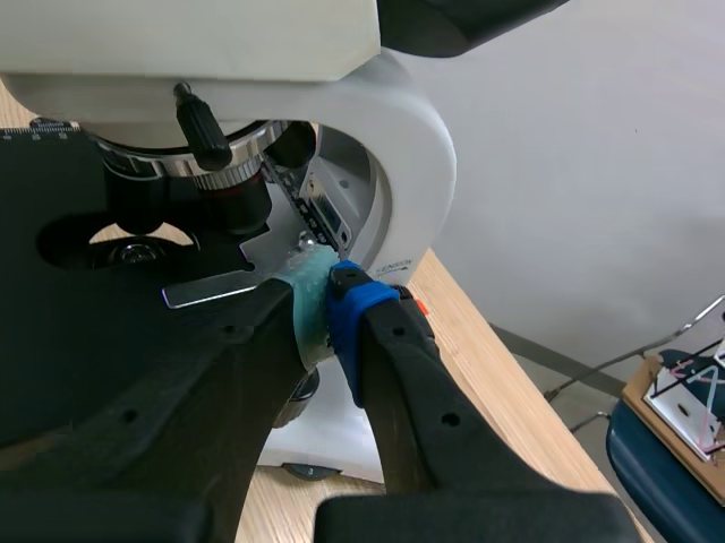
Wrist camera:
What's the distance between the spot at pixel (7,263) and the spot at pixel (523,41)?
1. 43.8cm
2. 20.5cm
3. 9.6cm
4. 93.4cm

4

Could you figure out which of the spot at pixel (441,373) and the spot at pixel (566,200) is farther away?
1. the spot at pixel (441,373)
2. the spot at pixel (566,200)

2

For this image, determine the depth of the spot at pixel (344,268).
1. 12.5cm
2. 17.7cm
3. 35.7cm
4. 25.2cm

1

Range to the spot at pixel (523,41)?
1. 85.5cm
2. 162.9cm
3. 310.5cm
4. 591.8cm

1

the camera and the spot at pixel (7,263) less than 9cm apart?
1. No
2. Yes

1

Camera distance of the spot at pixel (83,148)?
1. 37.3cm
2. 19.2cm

2

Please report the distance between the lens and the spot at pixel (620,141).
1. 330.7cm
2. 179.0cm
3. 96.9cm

3

